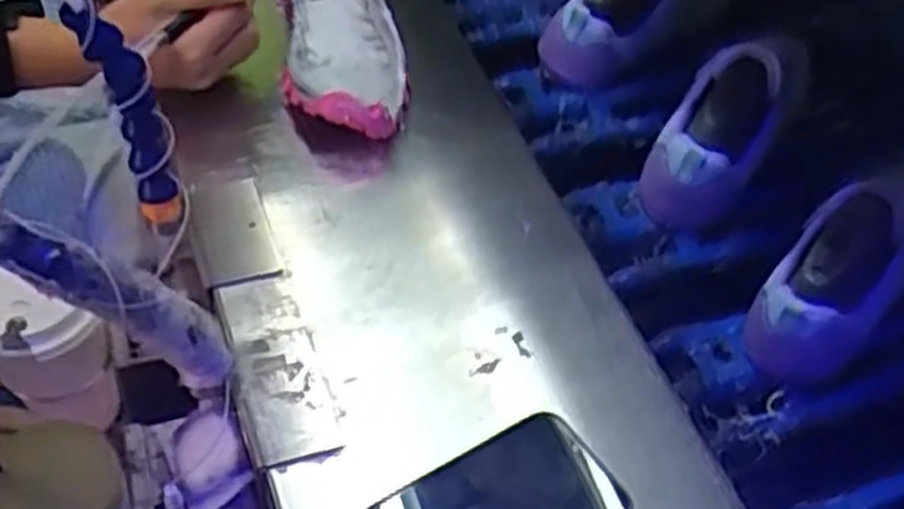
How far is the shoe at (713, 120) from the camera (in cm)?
69.5
